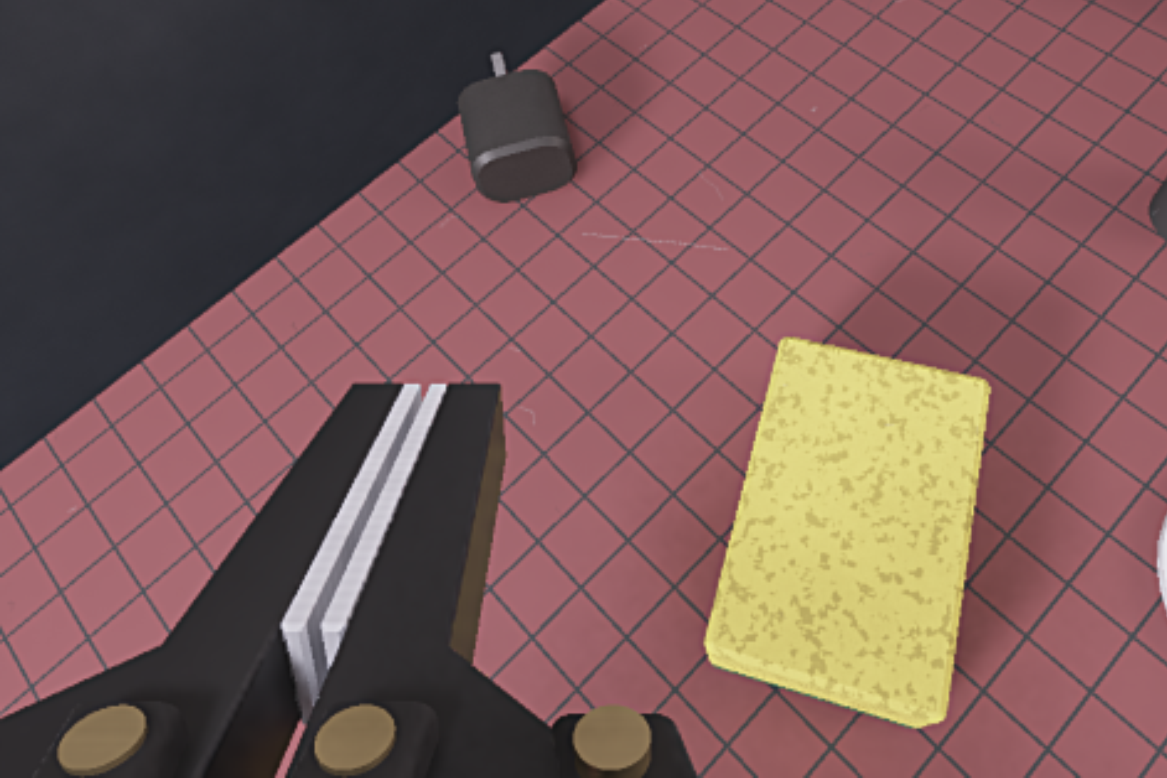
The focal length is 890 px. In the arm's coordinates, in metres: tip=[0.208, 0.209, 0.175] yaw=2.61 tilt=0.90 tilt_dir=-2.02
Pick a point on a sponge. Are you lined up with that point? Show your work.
Sponge: pixel (853, 533)
Where the gripper would land if lowered straight down: (627, 647)
Error right in the image ≈ 0.068 m
Error up in the image ≈ 0.025 m
Image right, in the arm's axes = (cos(yaw), sin(yaw)) = (cos(2.61), sin(2.61)) = (-0.862, 0.507)
Image up, in the arm's axes = (-sin(yaw), cos(yaw)) = (-0.507, -0.862)
Move = error right × image right + error up × image up = 0.068 × (-0.862, 0.507) + 0.025 × (-0.507, -0.862) = (-0.071, 0.013) m
Target = tip + move = (0.208, 0.209) + (-0.071, 0.013) = (0.137, 0.222) m
Distance to move = √((-0.071)² + 0.013²) = 0.072 m
Lined up (within 0.02 m)? 0.072 ≥ 0.02, so no
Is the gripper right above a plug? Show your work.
Plug: pixel (516, 135)
Where the gripper would land if lowered straight down: (627, 647)
Error right in the image ≈ -0.038 m
Error up in the image ≈ 0.176 m
Image right, in the arm's axes = (cos(yaw), sin(yaw)) = (cos(2.61), sin(2.61)) = (-0.862, 0.507)
Image up, in the arm's axes = (-sin(yaw), cos(yaw)) = (-0.507, -0.862)
Move = error right × image right + error up × image up = -0.038 × (-0.862, 0.507) + 0.176 × (-0.507, -0.862) = (-0.056, -0.171) m
Target = tip + move = (0.208, 0.209) + (-0.056, -0.171) = (0.152, 0.038) m
Distance to move = √((-0.056)² + (-0.171)²) = 0.180 m
Lined up (within 0.02 m)? 0.180 ≥ 0.02, so no
